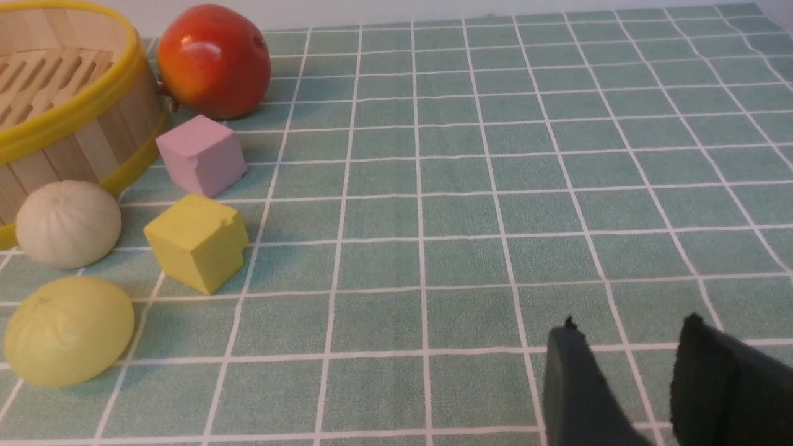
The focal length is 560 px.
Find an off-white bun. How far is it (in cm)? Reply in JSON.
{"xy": [68, 225], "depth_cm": 29.7}
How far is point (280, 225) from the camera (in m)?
0.334
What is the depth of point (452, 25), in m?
0.525
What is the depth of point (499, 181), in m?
0.356
